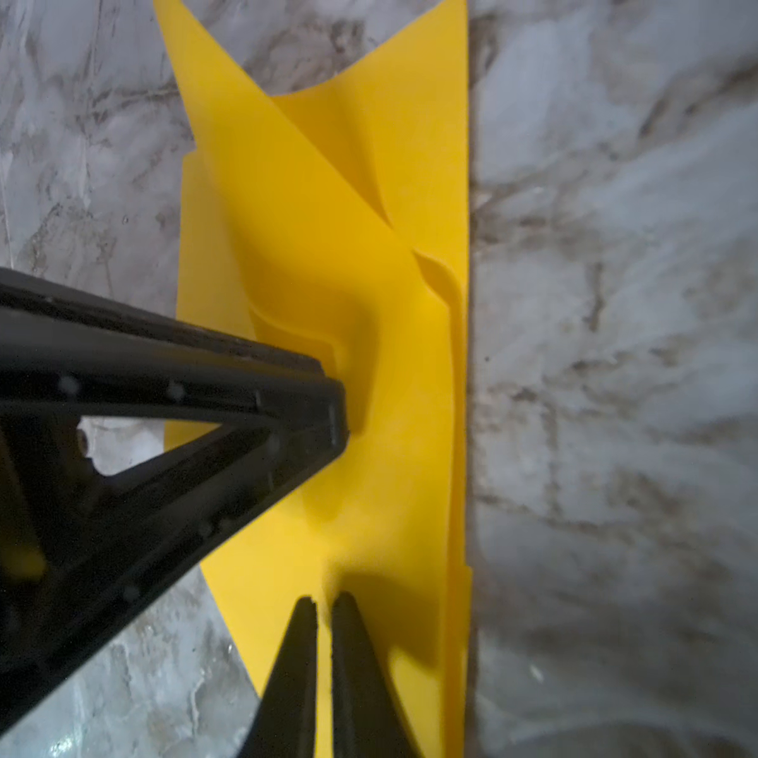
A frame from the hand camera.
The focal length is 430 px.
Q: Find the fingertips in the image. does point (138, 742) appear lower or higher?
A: Lower.
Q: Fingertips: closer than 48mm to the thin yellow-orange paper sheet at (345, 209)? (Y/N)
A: N.
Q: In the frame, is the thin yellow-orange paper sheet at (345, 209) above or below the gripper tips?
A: Above.
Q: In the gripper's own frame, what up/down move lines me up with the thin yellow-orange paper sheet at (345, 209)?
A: Up 76mm.
